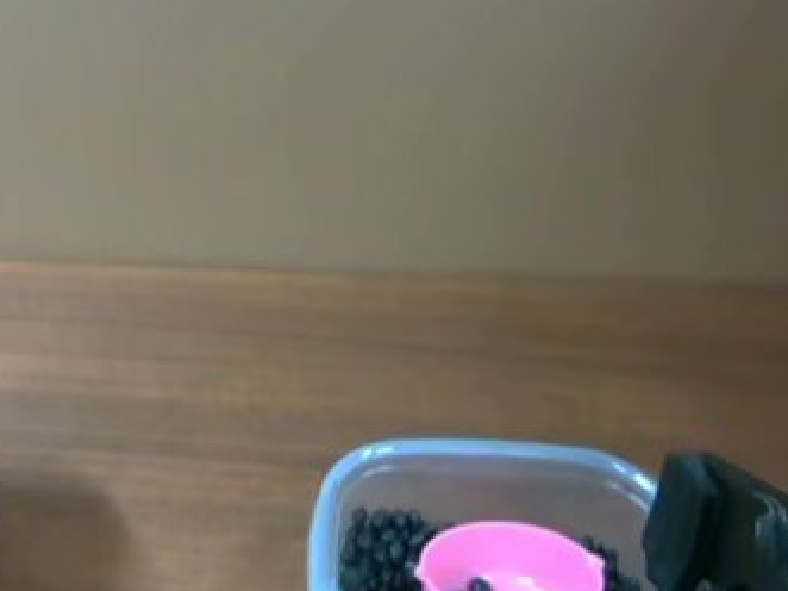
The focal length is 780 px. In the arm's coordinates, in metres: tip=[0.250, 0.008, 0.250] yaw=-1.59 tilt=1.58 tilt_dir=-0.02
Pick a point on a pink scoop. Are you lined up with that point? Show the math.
Pink scoop: at (541, 575)
Going straight down, the gripper lands: below the image
Gap right in the image ~ 0.107 m
Gap up in the image ~ 0.173 m
Image right, in the arm's axes = (cos(yaw), sin(yaw)) = (cos(-1.59), sin(-1.59)) = (-0.019, -1.000)
Image up, in the arm's axes = (-sin(yaw), cos(yaw)) = (1.000, -0.019)
Move = gap right * image right + gap up * image up = 0.107 * (-0.019, -1.000) + 0.173 * (1.000, -0.019) = (0.171, -0.110) m
New position = tip + move = (0.250, 0.008) + (0.171, -0.110) = (0.421, -0.102) m
Distance to move = sqrt(0.171**2 + (-0.110)**2) = 0.203 m
Lined up (within 0.02 m)? 0.203 >= 0.02, so no
